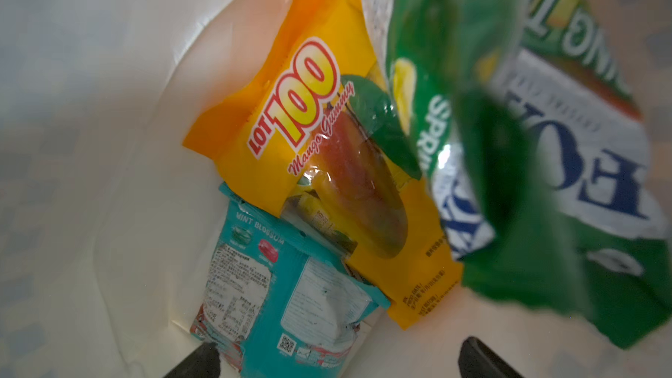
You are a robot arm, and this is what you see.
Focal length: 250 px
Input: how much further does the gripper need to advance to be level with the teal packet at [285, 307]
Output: 0.07 m forward.
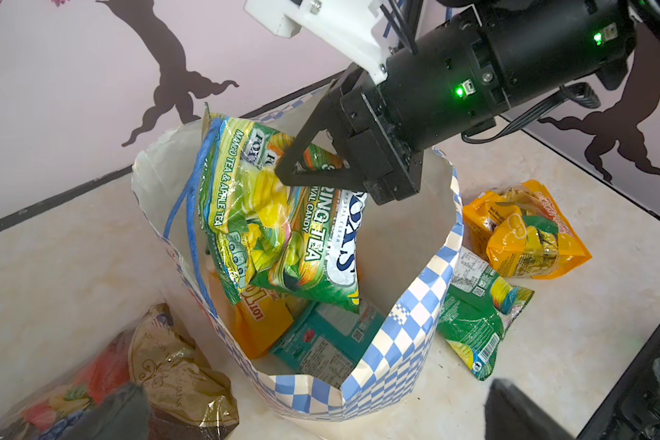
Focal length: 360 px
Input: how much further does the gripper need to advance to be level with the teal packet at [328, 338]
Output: 0.27 m forward.
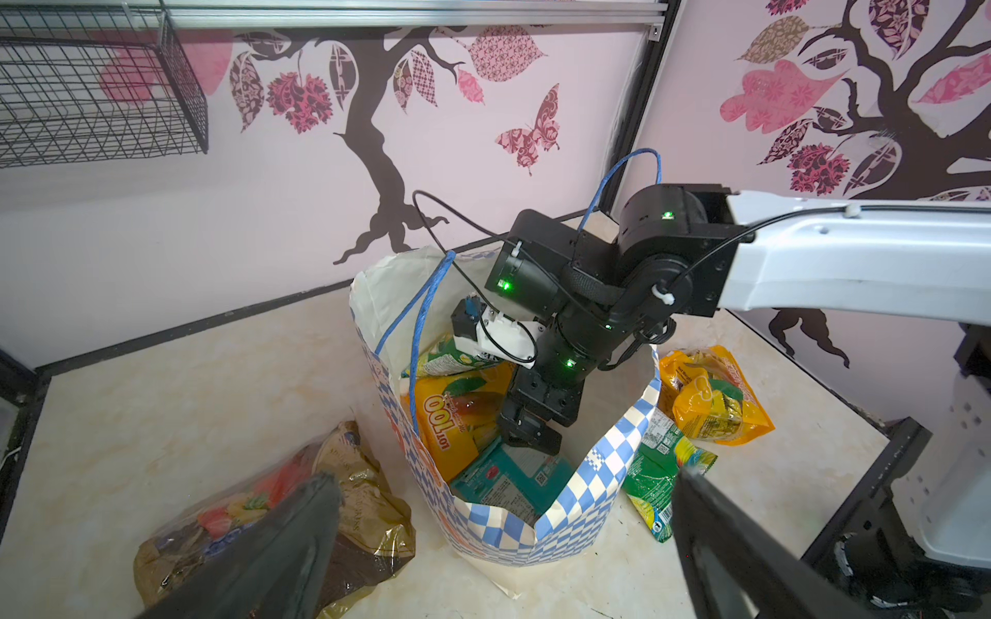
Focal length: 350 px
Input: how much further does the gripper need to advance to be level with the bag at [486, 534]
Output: 0.07 m forward.
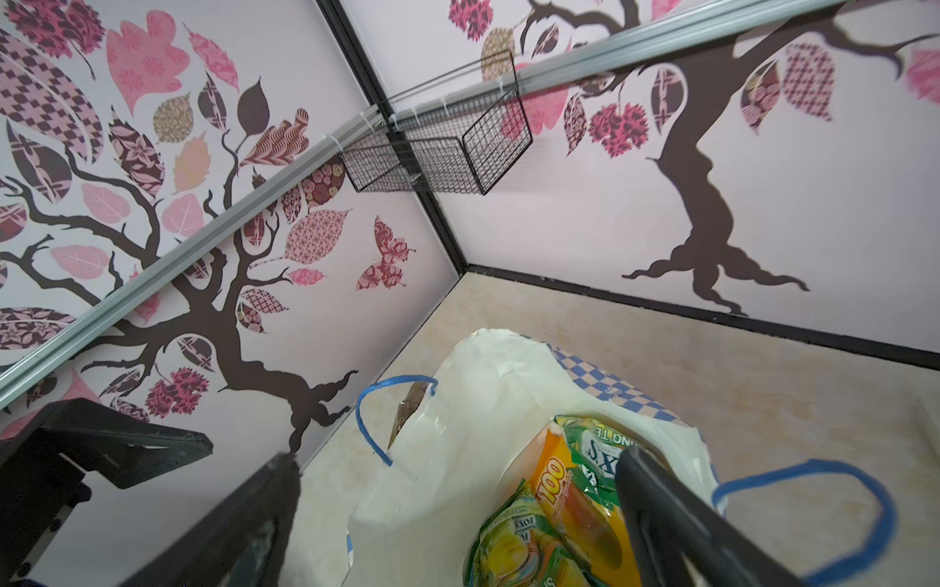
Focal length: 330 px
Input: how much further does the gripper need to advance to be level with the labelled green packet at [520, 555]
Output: 0.15 m forward.
